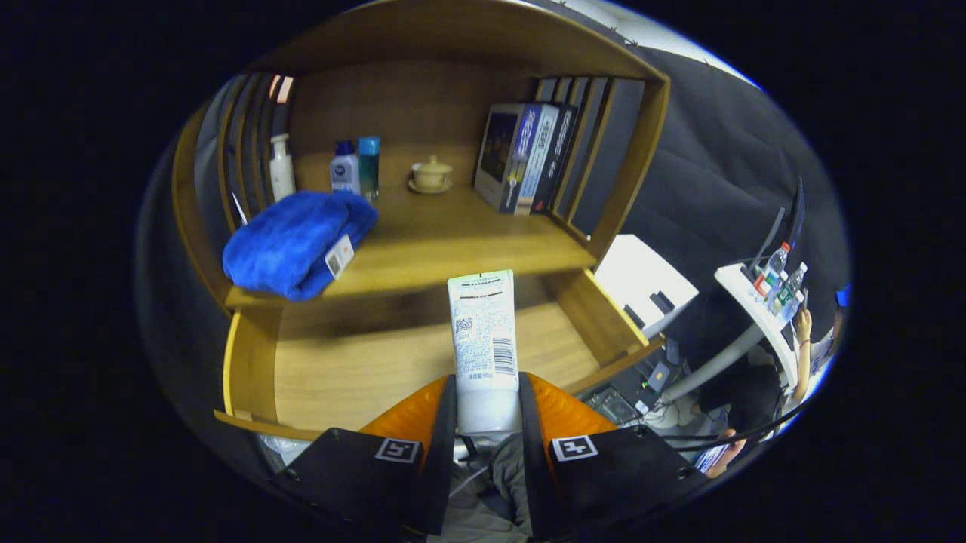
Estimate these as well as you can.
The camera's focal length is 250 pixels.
<question>Tell me the distance from the camera to the white tube.</question>
<answer>about 5.4 inches</answer>
<question>Measure the width of the white tube from the image.</question>
<answer>about 1.4 inches</answer>
